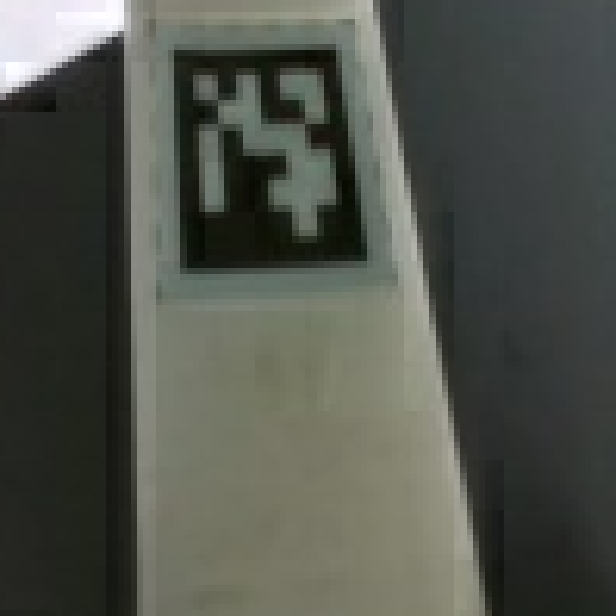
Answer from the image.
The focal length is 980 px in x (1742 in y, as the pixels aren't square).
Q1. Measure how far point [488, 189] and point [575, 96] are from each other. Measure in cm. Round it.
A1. About 3 cm, straight-line.

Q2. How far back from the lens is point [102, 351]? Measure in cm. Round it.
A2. I'd say 32 cm.

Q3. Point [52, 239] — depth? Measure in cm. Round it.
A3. That's 29 cm.

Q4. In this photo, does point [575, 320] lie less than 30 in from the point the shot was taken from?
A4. yes

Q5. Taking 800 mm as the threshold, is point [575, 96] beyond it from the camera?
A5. no

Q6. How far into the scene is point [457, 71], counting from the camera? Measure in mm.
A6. 300 mm, roughly.

